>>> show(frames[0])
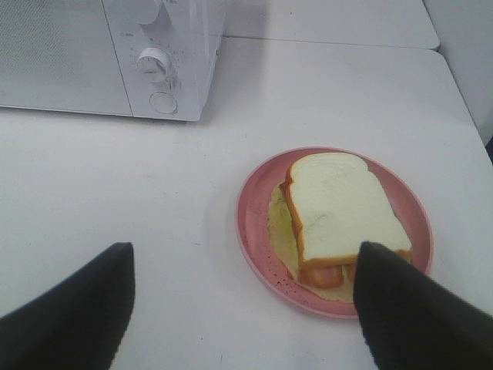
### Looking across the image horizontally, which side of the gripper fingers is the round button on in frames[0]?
left

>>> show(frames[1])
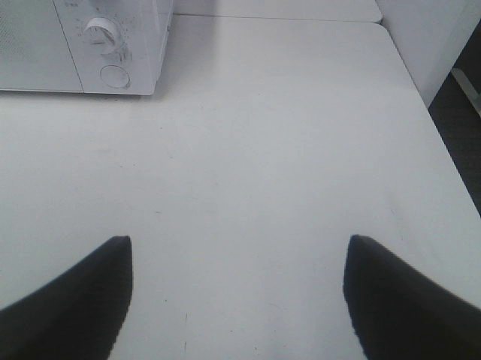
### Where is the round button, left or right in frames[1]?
left

